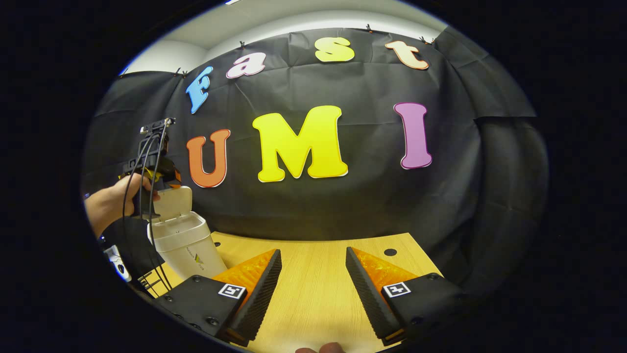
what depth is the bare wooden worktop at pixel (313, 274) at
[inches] 18.6
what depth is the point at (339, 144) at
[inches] 22.5
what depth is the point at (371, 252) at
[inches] 22.5
